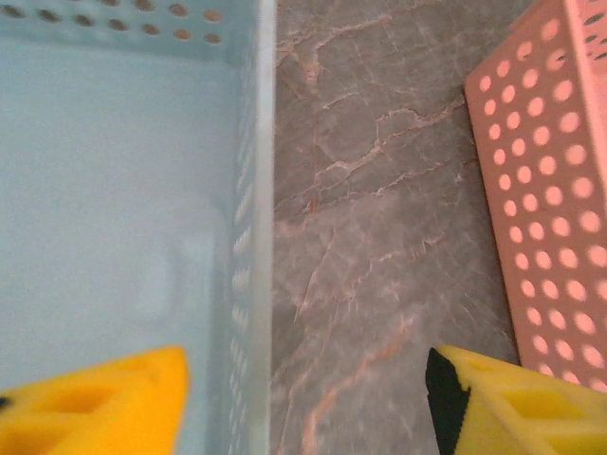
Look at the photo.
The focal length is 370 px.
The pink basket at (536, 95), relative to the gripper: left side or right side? right
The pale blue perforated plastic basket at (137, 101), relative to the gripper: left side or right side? left
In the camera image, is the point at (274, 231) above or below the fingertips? above
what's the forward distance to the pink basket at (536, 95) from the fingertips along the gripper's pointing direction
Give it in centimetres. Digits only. 12.1
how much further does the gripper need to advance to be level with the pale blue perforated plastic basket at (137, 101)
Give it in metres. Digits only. 0.132
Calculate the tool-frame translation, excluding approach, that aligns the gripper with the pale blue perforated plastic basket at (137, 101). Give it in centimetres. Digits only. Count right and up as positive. (-8.7, 4.7)
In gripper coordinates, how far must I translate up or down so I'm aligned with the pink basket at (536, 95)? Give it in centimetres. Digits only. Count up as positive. 5.2
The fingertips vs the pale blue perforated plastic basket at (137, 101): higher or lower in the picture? lower
